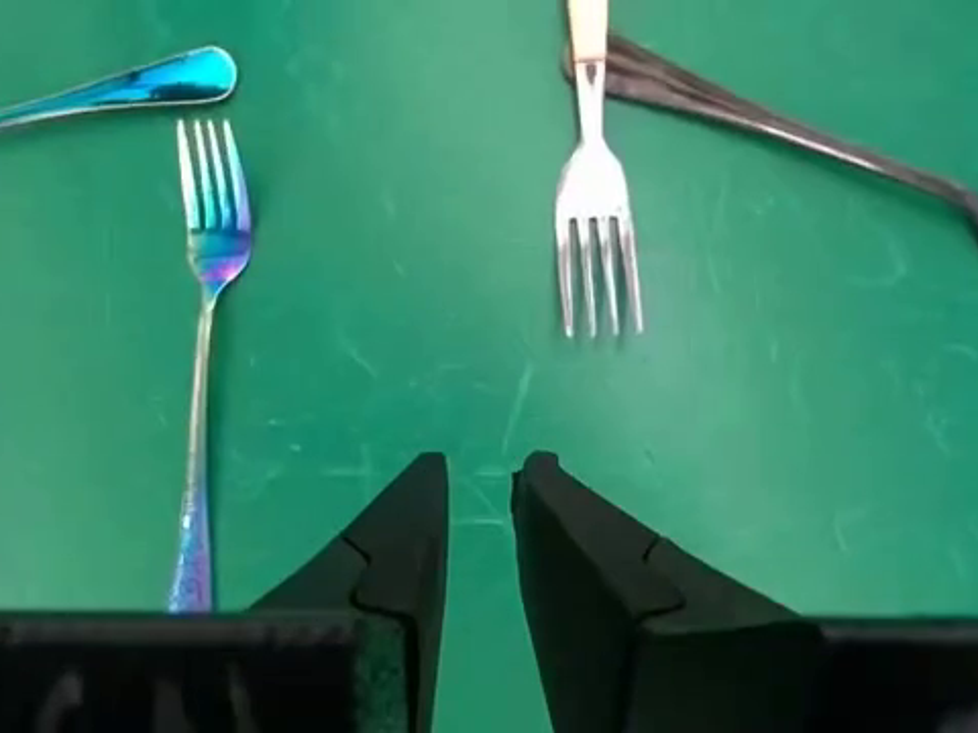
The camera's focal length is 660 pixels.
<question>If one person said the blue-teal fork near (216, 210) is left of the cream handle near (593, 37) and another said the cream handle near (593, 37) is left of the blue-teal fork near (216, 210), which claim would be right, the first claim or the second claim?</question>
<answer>the first claim</answer>
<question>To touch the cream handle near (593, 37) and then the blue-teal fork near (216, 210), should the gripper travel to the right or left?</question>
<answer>left</answer>
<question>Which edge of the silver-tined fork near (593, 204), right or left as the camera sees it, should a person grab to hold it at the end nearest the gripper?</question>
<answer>left</answer>
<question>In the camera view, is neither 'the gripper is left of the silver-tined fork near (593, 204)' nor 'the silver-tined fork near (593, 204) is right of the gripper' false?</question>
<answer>yes</answer>
